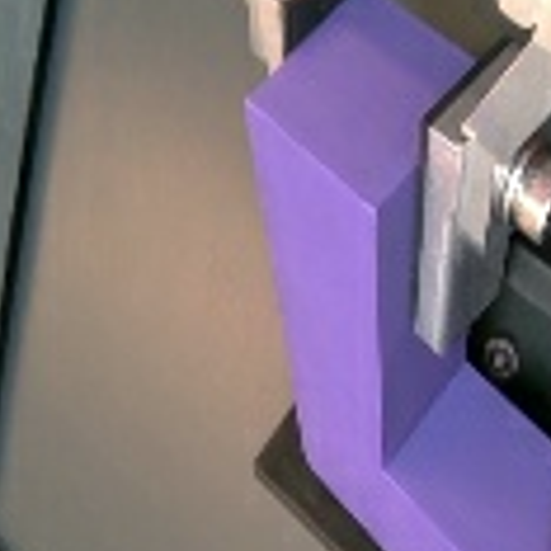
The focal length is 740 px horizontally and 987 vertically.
### What's the camera's distance to the surface at (317, 454)?
1: 2.2 in 2: 3.3 in 3: 7.5 in 4: 5.0 in
3: 7.5 in

### What's the camera's distance to the surface at (16, 496)?
1: 13.7 in 2: 28.6 in
1: 13.7 in

### What's the camera's distance to the surface at (435, 21)?
1: 8.1 in 2: 16.8 in 3: 3.9 in 4: 1.9 in
1: 8.1 in

### What's the camera's distance to the surface at (487, 181)?
1: 2.3 in 2: 4.2 in
2: 4.2 in

### What's the camera's distance to the surface at (30, 393)?
1: 8.0 in 2: 13.1 in
2: 13.1 in

### What's the camera's distance to the surface at (72, 44)?
1: 11.5 in 2: 16.2 in 3: 8.1 in
1: 11.5 in

### Given 3 in, is the surface at (299, 171) nearer the camera than that?
1: No 2: Yes
1: No

